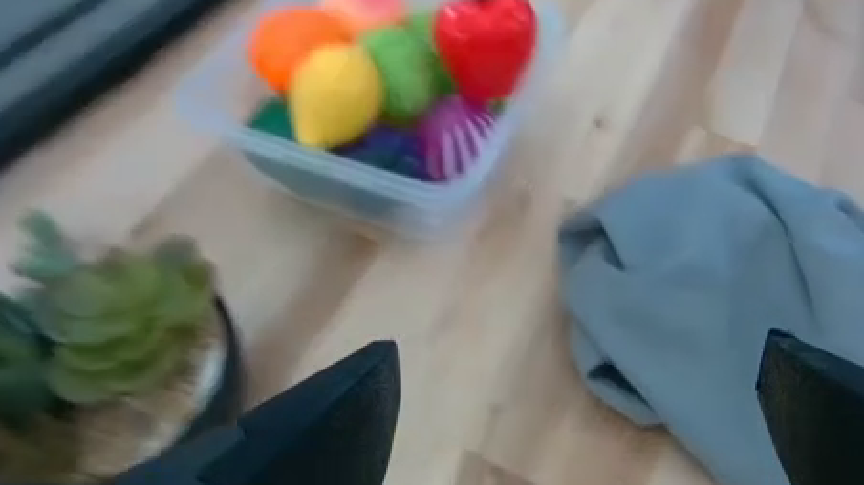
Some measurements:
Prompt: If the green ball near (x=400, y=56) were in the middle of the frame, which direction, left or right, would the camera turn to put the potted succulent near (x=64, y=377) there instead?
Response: Left

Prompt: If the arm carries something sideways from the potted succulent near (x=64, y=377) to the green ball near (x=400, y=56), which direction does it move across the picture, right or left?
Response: Right

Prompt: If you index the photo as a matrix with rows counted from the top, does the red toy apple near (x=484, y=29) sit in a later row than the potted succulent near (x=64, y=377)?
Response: No

